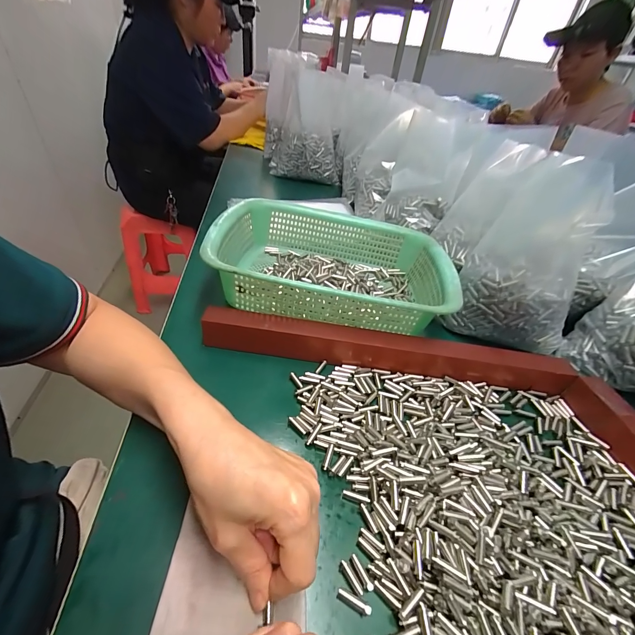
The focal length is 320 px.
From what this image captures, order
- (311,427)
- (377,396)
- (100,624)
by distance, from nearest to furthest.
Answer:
1. (100,624)
2. (311,427)
3. (377,396)

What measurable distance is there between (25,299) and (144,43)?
1.03 metres

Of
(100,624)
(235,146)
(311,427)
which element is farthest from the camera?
(235,146)

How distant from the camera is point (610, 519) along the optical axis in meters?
0.25

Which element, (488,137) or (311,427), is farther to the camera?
(488,137)

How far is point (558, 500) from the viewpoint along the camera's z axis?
26.0cm

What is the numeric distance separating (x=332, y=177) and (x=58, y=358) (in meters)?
0.75

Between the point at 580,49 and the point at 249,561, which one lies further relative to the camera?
the point at 580,49

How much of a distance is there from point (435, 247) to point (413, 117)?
0.26 m

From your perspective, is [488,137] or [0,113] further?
[0,113]

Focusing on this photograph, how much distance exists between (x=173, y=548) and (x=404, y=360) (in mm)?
262

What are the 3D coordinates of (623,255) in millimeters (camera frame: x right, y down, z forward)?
(363, -73, 390)

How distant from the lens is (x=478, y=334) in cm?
40.9

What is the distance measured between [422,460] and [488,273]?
23.3cm

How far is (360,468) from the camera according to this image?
258 mm

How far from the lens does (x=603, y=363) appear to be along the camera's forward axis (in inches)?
14.64

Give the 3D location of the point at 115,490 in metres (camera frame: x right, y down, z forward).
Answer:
(-0.146, 0.125, 0.222)

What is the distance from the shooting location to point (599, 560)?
22.3 cm

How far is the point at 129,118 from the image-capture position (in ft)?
3.25

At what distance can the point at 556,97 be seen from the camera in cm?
124.1

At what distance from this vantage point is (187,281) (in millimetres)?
404

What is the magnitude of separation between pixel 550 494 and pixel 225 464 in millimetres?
269

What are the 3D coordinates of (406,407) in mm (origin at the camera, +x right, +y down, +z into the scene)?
(89, 90, 317)
